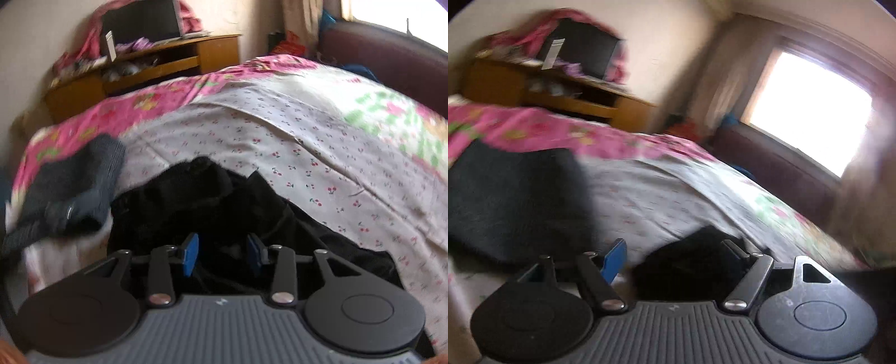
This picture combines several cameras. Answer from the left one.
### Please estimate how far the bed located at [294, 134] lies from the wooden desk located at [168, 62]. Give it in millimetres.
about 1171 millimetres

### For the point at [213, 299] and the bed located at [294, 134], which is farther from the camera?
the bed located at [294, 134]

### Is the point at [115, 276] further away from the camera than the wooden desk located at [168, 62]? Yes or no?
no

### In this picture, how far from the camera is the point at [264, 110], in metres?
about 0.432 metres

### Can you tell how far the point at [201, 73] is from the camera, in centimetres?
about 121.4 centimetres

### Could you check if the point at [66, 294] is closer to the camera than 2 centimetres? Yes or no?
no

